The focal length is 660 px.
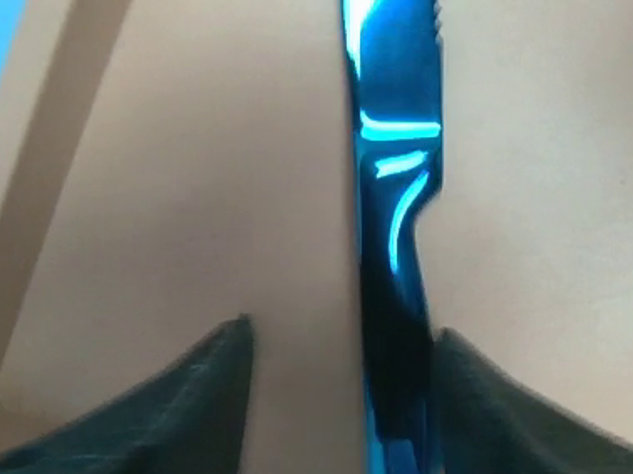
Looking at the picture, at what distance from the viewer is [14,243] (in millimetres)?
137

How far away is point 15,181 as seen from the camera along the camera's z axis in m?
0.129

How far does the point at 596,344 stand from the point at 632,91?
5.9 cm

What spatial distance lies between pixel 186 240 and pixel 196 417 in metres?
0.060

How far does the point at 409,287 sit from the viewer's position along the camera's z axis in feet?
0.486

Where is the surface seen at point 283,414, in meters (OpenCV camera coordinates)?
(-0.008, 0.042, 0.155)

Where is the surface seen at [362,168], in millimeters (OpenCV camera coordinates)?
(10, -15, 142)

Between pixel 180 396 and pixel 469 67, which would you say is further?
pixel 469 67

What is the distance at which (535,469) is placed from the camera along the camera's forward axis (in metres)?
0.070

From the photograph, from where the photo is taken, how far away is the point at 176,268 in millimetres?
148

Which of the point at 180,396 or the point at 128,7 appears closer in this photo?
the point at 180,396

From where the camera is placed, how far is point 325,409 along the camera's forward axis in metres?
0.155

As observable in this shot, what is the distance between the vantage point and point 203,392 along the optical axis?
102mm

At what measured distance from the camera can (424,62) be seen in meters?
0.138

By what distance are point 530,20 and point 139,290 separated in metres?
0.103

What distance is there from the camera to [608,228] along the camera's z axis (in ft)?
0.484

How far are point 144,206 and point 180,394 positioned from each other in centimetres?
5.6

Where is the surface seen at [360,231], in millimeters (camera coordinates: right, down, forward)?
(10, -1, 146)

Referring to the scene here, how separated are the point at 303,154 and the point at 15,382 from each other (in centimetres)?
8.3

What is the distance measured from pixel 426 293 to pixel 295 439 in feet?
0.154
